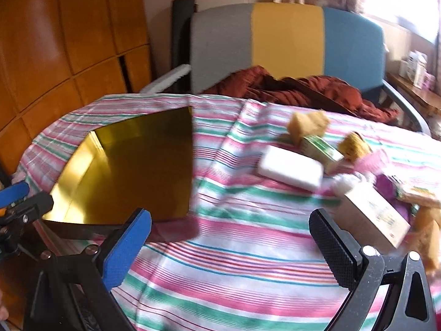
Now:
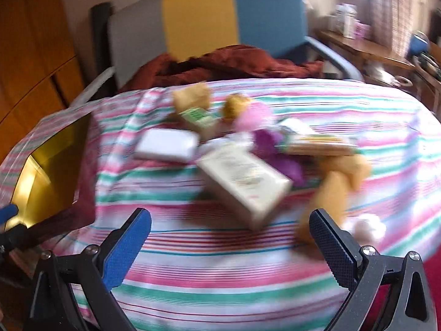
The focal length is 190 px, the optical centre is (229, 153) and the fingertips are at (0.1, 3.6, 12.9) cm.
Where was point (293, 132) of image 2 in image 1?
[402, 181]
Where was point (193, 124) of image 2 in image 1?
[319, 153]
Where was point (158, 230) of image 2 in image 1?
[291, 260]
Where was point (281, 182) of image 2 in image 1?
[405, 225]
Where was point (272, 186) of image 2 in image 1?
[401, 228]
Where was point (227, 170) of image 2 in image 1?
[371, 209]
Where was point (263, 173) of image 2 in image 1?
[394, 216]
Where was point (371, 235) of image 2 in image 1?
out of view
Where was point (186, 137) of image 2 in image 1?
[315, 166]
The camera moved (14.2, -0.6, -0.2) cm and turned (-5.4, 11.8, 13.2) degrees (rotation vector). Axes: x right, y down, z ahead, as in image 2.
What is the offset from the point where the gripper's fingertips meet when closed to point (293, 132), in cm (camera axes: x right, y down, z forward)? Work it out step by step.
Same point in image 1: (402, 181)
Lens distortion: too large to triangulate
Depth by eye ≈ 29.5 cm
Right of the camera ≈ 10.4 cm
Down from the camera ≈ -3.5 cm
Offset = (right, down, depth) - fingertips = (10.4, -3.5, 29.5) - (0.1, 3.6, 12.9) = (10.3, -7.1, 16.6) cm
Between the fingers? no
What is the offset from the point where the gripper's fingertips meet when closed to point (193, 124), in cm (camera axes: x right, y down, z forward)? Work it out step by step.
Same point in image 1: (319, 153)
Lens distortion: too large to triangulate
Depth by eye ≈ 31.8 cm
Right of the camera ≈ -6.2 cm
Down from the camera ≈ -4.9 cm
Offset = (right, down, depth) - fingertips = (-6.2, -4.9, 31.8) - (0.1, 3.6, 12.9) = (-6.3, -8.5, 18.9) cm
Between the fingers? no
